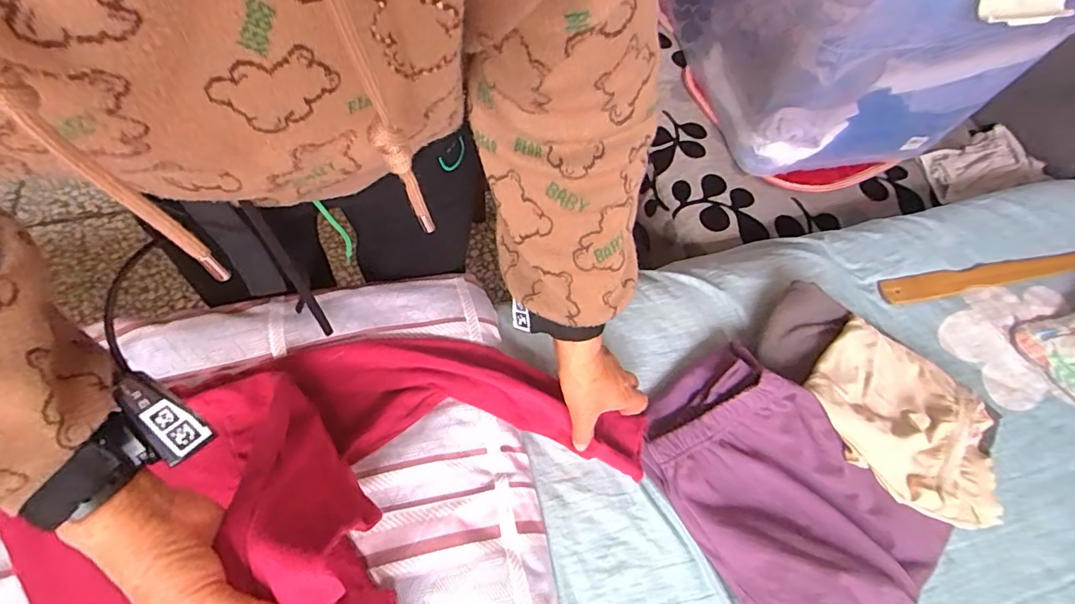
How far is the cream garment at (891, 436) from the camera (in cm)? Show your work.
Edge pixels: (813, 369), (1003, 511)
Actual size ≈ 26.2 cm
Apparent size = sqrt((1003 - 813)^2 + (511 - 369)^2) = 237 px
Focal length ≈ 510 px
Distance = focal length * actual size / apparent size = 510 * 26.2 / 237 = 56.4 cm
